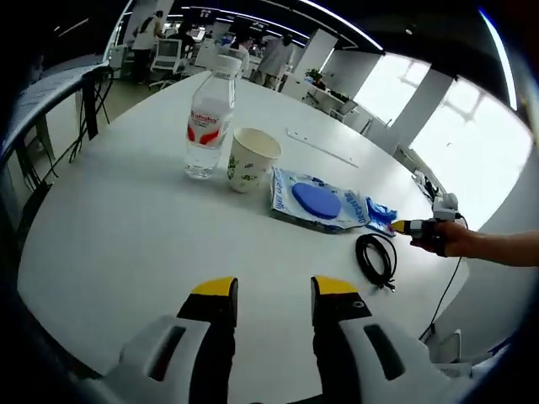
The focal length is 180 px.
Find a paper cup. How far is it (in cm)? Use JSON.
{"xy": [253, 159], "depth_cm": 21.9}
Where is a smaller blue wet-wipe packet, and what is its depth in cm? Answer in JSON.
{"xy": [379, 215], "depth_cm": 38.3}
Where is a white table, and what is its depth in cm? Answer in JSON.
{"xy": [126, 227], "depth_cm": 15.6}
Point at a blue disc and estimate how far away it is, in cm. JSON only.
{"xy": [316, 200], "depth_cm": 31.6}
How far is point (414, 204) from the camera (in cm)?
69.9
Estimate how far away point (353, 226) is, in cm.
31.0
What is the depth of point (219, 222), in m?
0.222
